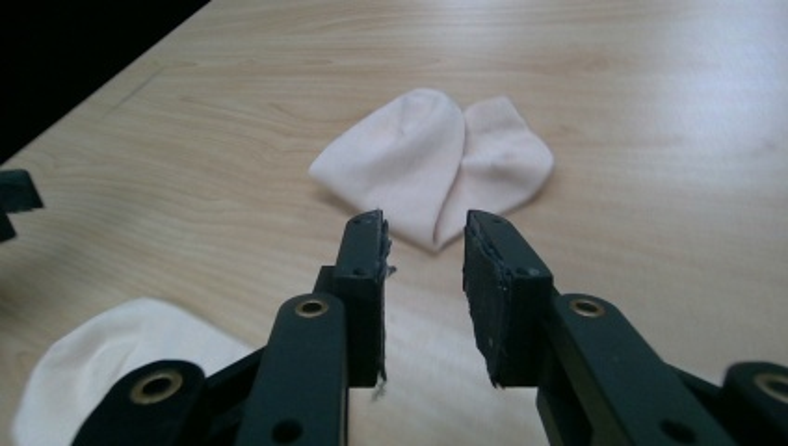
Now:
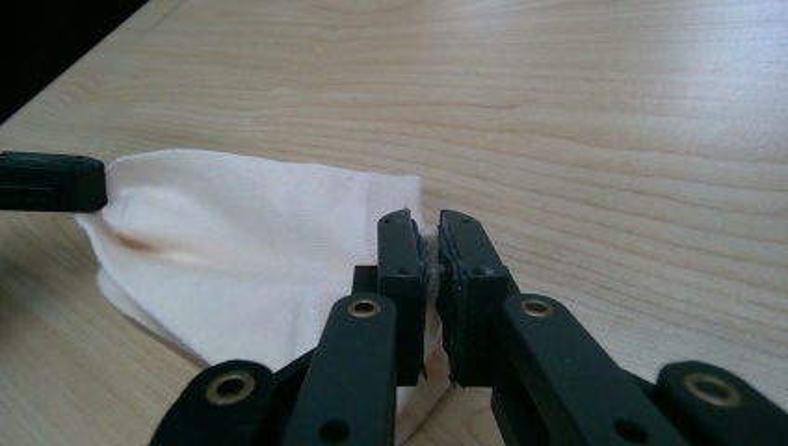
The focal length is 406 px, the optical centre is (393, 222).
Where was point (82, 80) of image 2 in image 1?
[43, 159]
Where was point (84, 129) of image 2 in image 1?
[35, 219]
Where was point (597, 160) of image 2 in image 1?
hidden
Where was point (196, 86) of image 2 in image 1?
[148, 184]
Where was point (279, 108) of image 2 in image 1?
[222, 225]
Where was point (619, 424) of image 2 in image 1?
on the gripper
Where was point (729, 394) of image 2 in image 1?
on the gripper
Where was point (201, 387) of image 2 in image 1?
on the gripper
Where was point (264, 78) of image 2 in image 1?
[213, 186]
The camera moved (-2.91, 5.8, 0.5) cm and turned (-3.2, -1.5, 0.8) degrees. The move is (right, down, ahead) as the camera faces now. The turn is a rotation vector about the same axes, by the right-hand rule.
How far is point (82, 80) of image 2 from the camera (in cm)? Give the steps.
Match in image 1: (43, 159)
Lens distortion: small
With the camera's turn undone = (43, 159) rotated by (3.2, 1.5, -0.8) degrees = (57, 142)
Parallax in y = 142 - 80 = 62 px
Pixels from centre = 142 - 222 = -80 px
Depth = (focal length * move down - pixels from centre * move ahead) / parallax = (406 * 5.8 - (-80) * 0.5) / 62 = (2354.8 - (-40)) / 62 = 2394.8 / 62 = 38.6 cm
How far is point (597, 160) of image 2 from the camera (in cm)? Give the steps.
Match in image 1: hidden, so can't triangulate
Depth by eye ~ 15.2 cm
